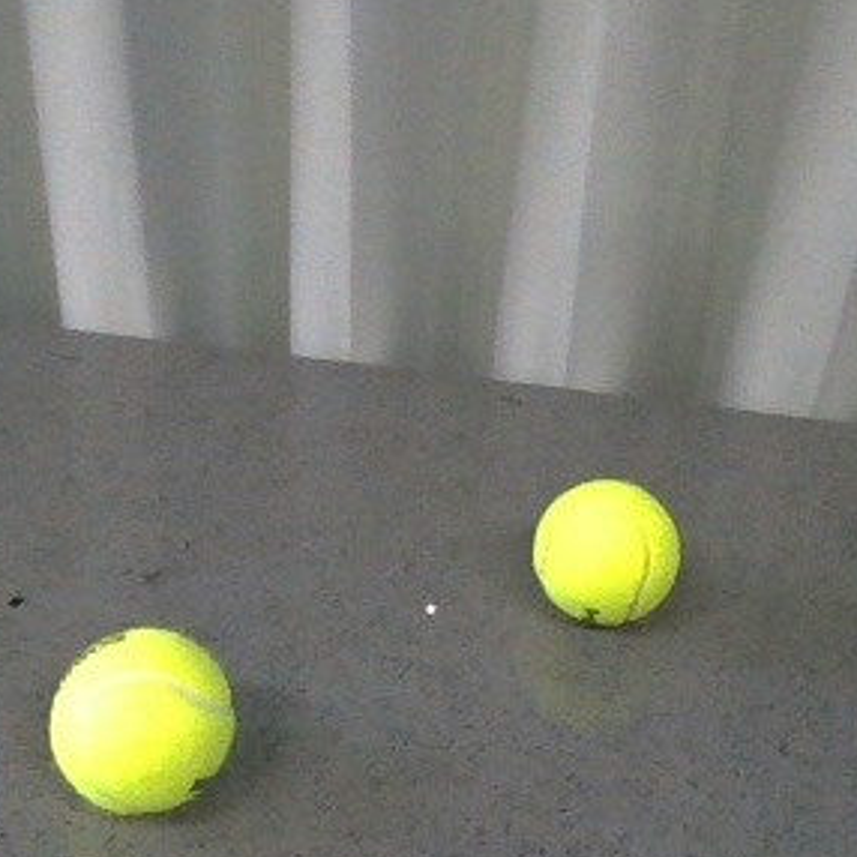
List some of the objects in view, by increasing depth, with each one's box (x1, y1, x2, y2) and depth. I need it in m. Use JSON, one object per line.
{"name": "yellow tennis ball", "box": [48, 626, 237, 815], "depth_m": 0.422}
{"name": "yellow tennis ball", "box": [533, 479, 683, 626], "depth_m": 0.526}

